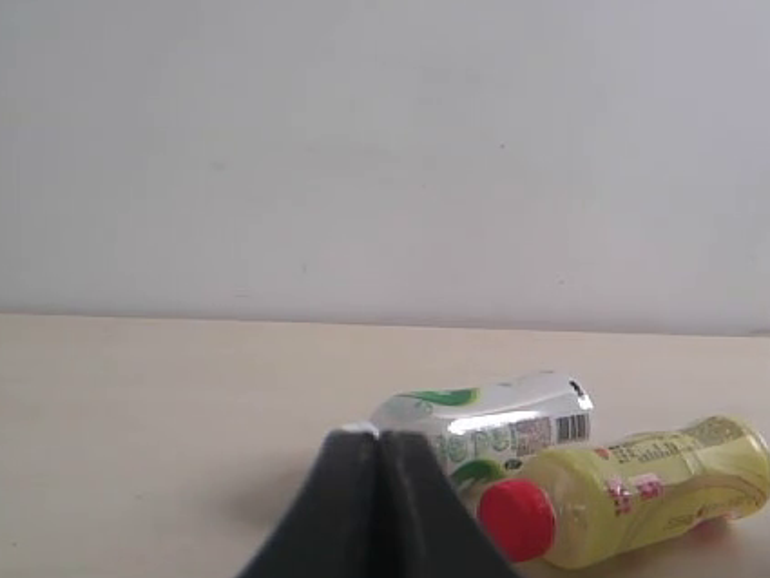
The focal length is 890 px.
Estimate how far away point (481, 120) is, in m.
0.74
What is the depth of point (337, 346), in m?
0.72
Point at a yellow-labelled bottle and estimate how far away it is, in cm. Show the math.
Location: (578, 508)
Endpoints: (611, 445), (642, 543)
Size in pixels = sqrt((642 - 611)**2 + (543 - 445)**2) = 103 px
Physical size ~ 5.4 cm
Depth = focal length * physical size / size in pixels = 890 * 5.4 / 103 = 46.7 cm
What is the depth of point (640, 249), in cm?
85.0
